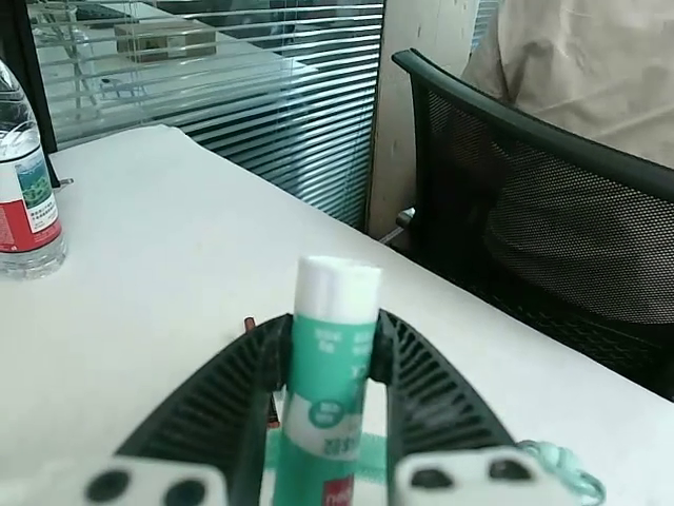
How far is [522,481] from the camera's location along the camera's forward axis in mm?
77

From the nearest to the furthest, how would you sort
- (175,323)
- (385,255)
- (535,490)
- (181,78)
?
(535,490) < (175,323) < (385,255) < (181,78)

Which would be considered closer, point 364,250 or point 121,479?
point 121,479

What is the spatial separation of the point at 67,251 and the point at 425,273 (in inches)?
13.89

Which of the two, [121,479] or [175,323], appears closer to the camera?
[121,479]

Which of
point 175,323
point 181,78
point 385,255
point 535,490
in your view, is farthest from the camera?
point 181,78

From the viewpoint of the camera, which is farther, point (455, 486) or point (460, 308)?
point (460, 308)

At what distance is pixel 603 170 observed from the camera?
0.444 m

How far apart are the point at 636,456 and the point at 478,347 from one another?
14.6cm

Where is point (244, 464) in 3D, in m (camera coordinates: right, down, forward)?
(-0.018, 0.037, 0.085)

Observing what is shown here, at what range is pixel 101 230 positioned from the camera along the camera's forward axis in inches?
18.89

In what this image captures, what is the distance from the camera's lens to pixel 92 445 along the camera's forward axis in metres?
0.317

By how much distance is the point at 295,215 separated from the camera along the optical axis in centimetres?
55.0

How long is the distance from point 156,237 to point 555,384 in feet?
1.330

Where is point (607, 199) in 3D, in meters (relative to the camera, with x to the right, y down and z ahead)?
(0.257, -0.053, 0.468)

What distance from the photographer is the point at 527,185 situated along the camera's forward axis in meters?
0.533

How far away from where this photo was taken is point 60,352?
1.201 feet

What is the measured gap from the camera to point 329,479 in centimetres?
12.9

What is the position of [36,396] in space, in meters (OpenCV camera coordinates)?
(-0.218, 0.101, 0.335)

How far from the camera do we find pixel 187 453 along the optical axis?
8.3 cm

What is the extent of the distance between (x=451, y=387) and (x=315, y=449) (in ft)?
0.149

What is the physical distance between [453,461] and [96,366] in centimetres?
35.3

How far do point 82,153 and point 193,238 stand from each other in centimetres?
21.5
